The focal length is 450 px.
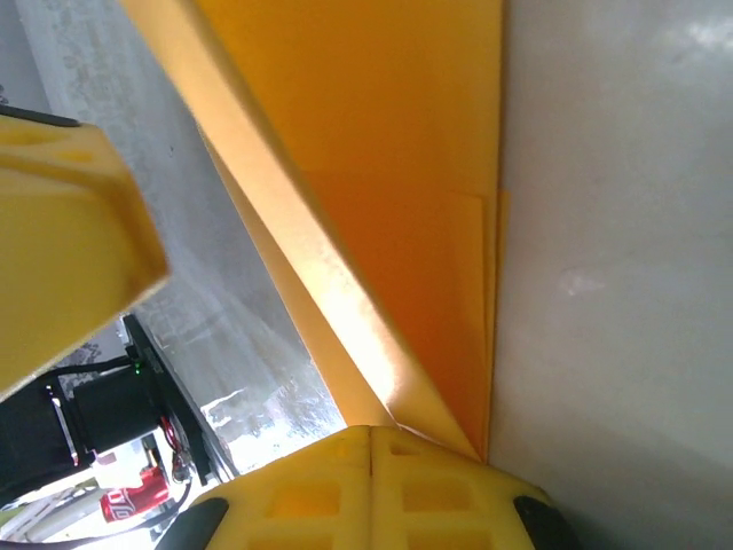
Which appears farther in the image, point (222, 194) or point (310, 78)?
point (222, 194)

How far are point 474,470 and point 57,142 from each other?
0.287ft

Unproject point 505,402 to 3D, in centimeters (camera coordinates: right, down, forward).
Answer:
(2.0, 1.8, 6.6)

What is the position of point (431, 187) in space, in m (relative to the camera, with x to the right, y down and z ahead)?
(0.009, -0.013, 0.063)

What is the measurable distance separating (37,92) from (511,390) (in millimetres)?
638

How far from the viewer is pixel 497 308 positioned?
0.203ft

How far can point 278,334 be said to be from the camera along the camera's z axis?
0.132 meters

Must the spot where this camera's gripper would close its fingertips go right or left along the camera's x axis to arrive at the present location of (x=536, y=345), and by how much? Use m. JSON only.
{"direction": "right", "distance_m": 0.021}

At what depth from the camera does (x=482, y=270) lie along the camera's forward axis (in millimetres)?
61

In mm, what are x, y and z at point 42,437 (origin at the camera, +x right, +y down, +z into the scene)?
(-243, 118, 334)

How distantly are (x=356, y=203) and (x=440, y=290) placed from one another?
1.9 centimetres

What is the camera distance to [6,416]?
0.326m

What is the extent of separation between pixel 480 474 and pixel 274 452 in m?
0.128

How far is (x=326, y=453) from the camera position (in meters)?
0.077

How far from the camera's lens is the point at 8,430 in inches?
12.71

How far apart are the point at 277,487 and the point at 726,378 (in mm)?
59

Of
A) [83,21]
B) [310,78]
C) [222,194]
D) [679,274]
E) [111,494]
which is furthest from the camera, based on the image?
[111,494]

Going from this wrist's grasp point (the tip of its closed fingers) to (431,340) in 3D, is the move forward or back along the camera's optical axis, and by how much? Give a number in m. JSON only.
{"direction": "back", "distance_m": 0.022}

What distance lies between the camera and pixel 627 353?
0.048 m

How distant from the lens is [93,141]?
0.261 feet

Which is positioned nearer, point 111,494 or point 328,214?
point 328,214

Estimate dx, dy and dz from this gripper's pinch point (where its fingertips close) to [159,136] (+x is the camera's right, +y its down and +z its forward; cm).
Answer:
(-7.9, -8.9, 7.6)

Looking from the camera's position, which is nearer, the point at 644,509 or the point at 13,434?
the point at 644,509

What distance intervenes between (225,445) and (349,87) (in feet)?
0.810

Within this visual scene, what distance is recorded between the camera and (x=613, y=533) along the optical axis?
0.057 m

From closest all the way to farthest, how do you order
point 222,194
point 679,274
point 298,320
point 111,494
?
1. point 679,274
2. point 298,320
3. point 222,194
4. point 111,494

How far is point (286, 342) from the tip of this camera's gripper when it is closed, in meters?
0.046
